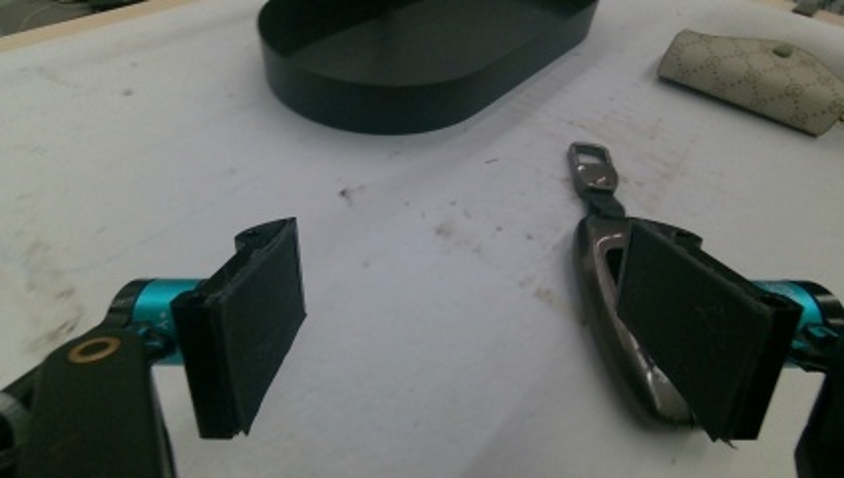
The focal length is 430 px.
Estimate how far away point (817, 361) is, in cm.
7.0
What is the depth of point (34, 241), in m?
0.176
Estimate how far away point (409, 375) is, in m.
0.151
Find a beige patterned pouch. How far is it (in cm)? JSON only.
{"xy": [763, 74], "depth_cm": 27.3}
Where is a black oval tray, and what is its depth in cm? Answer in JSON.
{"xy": [385, 66], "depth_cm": 29.2}
